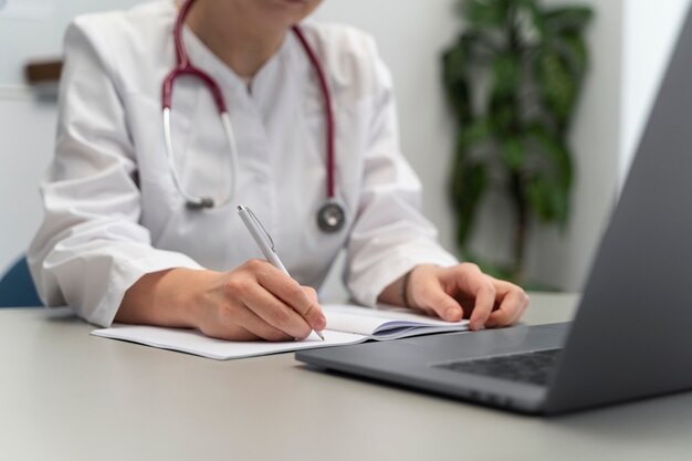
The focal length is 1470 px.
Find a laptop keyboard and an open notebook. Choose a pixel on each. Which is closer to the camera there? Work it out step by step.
Laptop keyboard: at (511, 366), depth ≈ 97.4 cm
Open notebook: at (334, 334), depth ≈ 120.0 cm
Comparison: 97.4 < 120.0
Answer: laptop keyboard
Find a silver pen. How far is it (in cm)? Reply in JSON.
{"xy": [263, 241], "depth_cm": 118.3}
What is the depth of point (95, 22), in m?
1.573
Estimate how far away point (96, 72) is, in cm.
153.6
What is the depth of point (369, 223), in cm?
166.4
